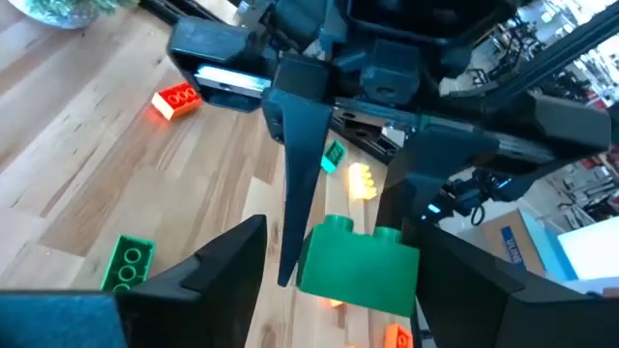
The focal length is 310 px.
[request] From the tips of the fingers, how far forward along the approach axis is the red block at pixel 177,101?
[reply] The red block at pixel 177,101 is 321 millimeters ahead.
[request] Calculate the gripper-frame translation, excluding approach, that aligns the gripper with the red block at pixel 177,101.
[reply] The offset is 187 millimeters left and 10 millimeters up.
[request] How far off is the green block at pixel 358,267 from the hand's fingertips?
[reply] The gap is 17 millimeters.
